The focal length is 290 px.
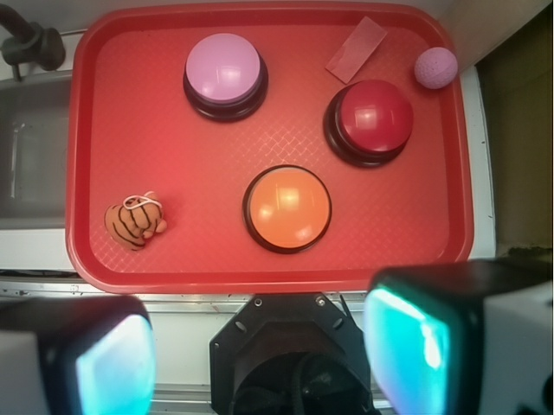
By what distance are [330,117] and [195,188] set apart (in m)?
0.157

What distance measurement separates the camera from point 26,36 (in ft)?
0.878

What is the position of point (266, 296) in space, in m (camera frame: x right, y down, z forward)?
(0.003, 0.084, 0.281)

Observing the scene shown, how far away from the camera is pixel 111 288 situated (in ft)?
0.888

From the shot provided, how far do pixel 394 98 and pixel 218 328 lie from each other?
0.290 m

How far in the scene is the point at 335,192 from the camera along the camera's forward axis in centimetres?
29.7

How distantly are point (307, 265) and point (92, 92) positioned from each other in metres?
0.297

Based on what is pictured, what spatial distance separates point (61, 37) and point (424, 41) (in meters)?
0.426

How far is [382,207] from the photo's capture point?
29.7cm

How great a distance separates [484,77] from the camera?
309 millimetres

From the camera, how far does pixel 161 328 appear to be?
0.284 m

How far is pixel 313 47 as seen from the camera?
30.8 cm

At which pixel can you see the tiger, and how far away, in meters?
[136,223], 0.260 meters

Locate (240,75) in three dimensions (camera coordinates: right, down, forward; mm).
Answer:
(-22, -131, 270)

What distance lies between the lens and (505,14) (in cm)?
23.1
